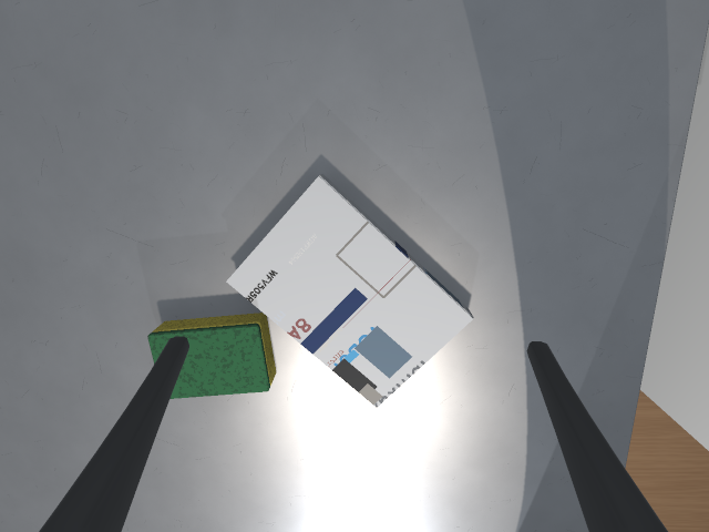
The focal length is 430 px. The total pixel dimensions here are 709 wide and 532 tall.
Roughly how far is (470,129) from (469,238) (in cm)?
8.8

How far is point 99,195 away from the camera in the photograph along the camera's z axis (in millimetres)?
364

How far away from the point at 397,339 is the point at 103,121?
298 mm

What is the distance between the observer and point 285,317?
0.36 metres

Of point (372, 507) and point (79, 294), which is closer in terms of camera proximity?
point (79, 294)

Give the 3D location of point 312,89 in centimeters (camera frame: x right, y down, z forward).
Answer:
(-3.2, -13.7, 33.6)

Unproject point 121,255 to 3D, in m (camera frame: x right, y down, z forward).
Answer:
(-0.204, -0.009, 0.377)

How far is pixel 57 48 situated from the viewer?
0.34 metres

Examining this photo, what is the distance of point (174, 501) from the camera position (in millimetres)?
445

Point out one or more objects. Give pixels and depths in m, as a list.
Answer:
- sponge (221, 355): 0.364 m
- book (349, 293): 0.356 m

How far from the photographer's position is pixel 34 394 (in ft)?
1.37

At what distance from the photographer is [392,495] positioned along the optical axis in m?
0.43

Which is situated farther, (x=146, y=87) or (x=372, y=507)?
(x=372, y=507)

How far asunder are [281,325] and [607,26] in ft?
1.11

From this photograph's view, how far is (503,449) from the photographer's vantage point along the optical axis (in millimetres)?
414

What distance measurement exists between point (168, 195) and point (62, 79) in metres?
0.12

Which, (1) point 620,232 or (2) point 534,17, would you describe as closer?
(2) point 534,17

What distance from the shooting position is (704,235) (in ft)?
2.10
